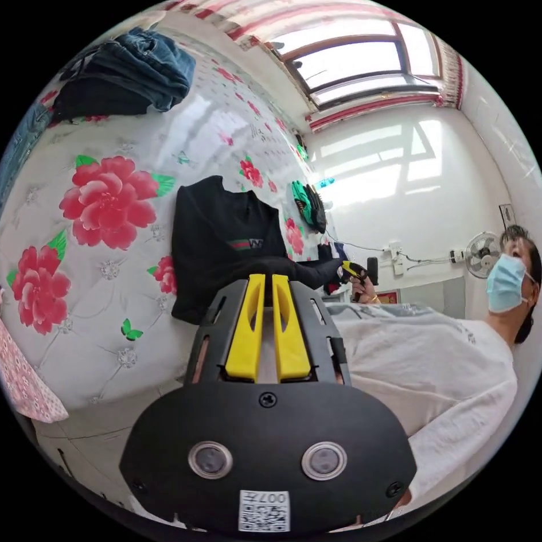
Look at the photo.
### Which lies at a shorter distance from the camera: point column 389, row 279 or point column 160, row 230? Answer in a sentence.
Of point column 389, row 279 and point column 160, row 230, the camera is closer to point column 160, row 230.

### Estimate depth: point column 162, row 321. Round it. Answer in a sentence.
Seen from the camera, point column 162, row 321 lies at a depth of 24 cm.

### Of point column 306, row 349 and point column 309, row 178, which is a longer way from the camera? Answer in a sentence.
Of the pair point column 306, row 349 and point column 309, row 178, the one farther out is point column 309, row 178.

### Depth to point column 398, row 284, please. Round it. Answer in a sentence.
In this image, the depth of point column 398, row 284 is roughly 131 cm.

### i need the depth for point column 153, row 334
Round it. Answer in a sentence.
Relative to the camera, point column 153, row 334 sits at a depth of 22 cm.

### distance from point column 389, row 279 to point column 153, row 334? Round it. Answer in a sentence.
In the real scene, point column 389, row 279 and point column 153, row 334 are separated by 181 cm, point to point.

